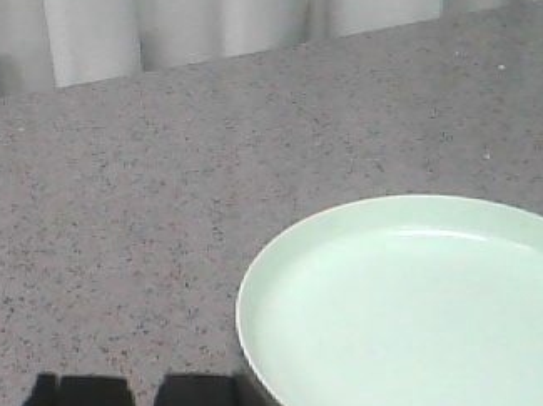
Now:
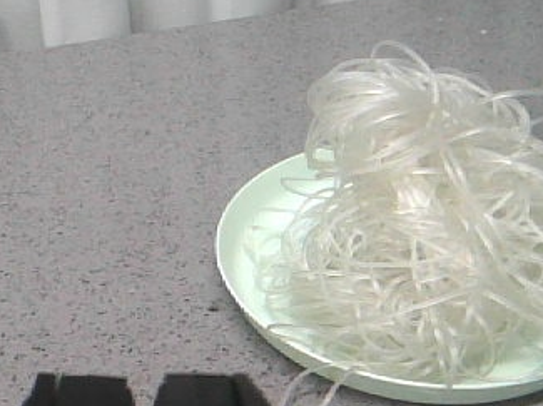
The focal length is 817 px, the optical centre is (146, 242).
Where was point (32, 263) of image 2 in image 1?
[52, 330]
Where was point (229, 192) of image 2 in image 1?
[248, 250]
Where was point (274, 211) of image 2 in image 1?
[295, 273]
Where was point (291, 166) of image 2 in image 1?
[311, 225]
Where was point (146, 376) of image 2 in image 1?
out of view
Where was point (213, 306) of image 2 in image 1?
hidden
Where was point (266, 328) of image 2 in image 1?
out of view
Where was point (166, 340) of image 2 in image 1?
out of view
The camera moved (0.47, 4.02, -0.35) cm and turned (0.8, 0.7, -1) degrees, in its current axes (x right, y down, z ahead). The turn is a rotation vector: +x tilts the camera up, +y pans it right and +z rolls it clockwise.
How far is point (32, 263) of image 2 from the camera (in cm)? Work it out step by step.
In image 1: (52, 330)
Lens distortion: small
Corrected for the turn = (52, 330) rotated by (-0.8, -0.7, 1) degrees = (40, 340)
Disparity in y = 340 - 263 = 77 px
Pixels from centre = 340 - 242 = 98 px
Depth = (focal length × move down - pixels from centre × move ahead) / disparity = (817 × 4.02 - 98 × (-0.35)) / 77 = (3284.34 - (-34.3)) / 77 = 3318.64 / 77 = 43.1 cm
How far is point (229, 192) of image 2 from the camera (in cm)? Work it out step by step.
In image 1: (248, 250)
Lens distortion: small
Corrected for the turn = (248, 250) rotated by (-0.8, -0.7, 1) degrees = (238, 263)
Disparity in y = 263 - 192 = 71 px
Pixels from centre = 263 - 242 = 21 px
Depth = (focal length × move down - pixels from centre × move ahead) / disparity = (817 × 4.02 - 21 × (-0.35)) / 71 = (3284.34 - (-7.35)) / 71 = 3291.69 / 71 = 46.4 cm
